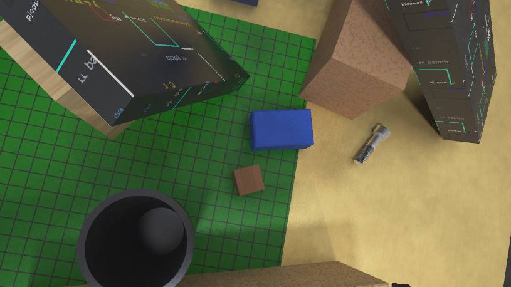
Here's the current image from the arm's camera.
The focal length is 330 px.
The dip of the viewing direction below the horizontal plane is 77 degrees.
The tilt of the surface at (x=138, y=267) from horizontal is 84 degrees.
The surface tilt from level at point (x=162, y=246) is 0 degrees.
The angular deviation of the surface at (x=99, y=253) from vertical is 2 degrees.
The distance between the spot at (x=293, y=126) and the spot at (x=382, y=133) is 8 centimeters.
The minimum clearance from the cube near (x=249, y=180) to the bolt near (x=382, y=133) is 8 centimeters.
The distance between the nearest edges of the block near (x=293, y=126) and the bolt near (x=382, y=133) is 4 centimeters.
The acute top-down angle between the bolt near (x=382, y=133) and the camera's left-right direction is 49 degrees.
